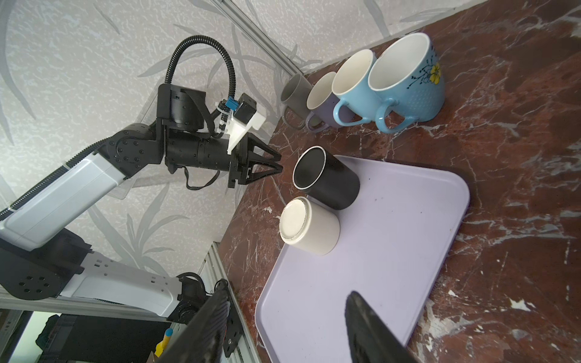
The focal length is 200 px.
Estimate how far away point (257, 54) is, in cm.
77.1
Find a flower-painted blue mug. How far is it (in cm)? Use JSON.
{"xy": [406, 80], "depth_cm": 26.2}
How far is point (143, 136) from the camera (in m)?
0.309
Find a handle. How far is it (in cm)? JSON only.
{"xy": [342, 102], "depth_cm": 36.7}
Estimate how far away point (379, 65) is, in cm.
31.7
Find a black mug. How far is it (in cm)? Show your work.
Pixel: (323, 177)
Endpoints: (297, 160), (357, 195)
Apparent size = sqrt((357 - 297)^2 + (195 - 160)^2) = 69 px
Physical size: about 12.3 cm
Distance from the camera = focal length * physical size / apparent size = 200 * 12.3 / 69 = 35.7 cm
